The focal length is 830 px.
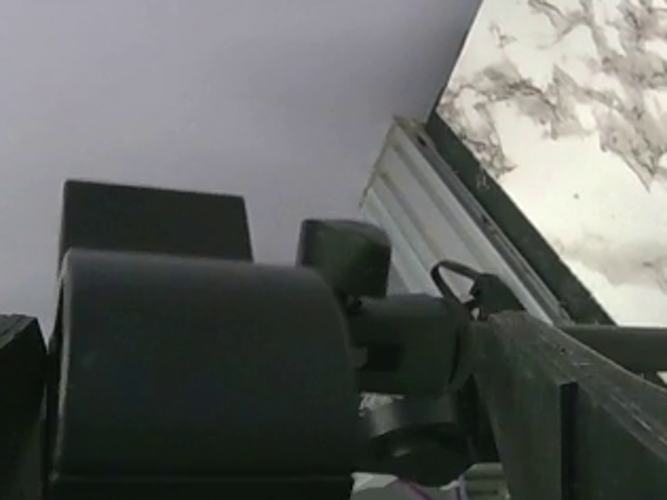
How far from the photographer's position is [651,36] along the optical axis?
0.462m

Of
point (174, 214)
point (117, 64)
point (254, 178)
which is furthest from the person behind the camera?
point (254, 178)

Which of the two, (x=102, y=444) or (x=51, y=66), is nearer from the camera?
(x=102, y=444)

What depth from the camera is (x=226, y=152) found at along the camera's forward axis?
2.250 feet

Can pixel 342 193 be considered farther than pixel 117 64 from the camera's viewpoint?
Yes

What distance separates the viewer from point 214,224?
17.4 centimetres

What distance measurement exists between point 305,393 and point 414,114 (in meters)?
0.616

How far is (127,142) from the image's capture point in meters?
0.652

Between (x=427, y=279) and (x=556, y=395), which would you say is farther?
(x=427, y=279)

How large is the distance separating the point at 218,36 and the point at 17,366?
1.705ft

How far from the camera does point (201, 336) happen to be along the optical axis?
11.7cm

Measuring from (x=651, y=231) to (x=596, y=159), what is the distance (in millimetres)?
63

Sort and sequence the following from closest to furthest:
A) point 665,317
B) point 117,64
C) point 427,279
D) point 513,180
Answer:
point 665,317
point 513,180
point 117,64
point 427,279

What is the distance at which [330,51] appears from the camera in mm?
656

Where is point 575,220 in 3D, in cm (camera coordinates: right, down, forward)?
(14.5, -1.8, 50.6)

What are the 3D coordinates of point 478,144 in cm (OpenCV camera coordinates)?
(10.4, -7.7, 60.4)

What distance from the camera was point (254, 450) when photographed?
11.3cm

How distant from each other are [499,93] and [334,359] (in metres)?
0.493

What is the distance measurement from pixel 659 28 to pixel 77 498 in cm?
43.6

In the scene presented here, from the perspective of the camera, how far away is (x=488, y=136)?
1.949ft

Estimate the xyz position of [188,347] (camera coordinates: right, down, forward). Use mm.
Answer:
(-20, 13, 115)

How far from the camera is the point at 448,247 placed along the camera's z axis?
2.065 ft

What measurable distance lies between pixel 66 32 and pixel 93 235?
0.472 m
